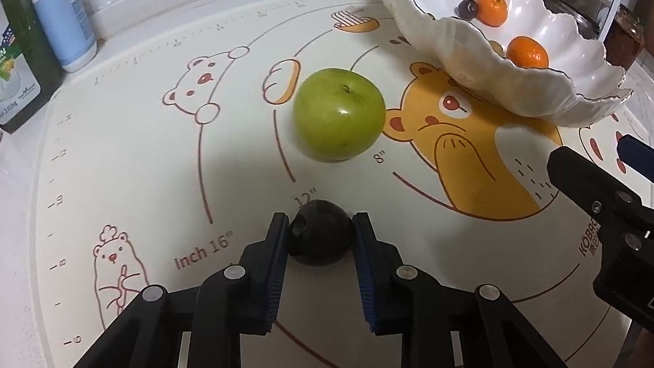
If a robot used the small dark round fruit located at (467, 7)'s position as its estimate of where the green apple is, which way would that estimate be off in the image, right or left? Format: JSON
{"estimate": "right"}
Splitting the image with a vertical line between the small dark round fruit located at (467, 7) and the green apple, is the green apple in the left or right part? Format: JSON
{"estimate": "left"}
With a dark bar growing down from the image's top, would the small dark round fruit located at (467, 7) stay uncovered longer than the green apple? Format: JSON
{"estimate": "no"}
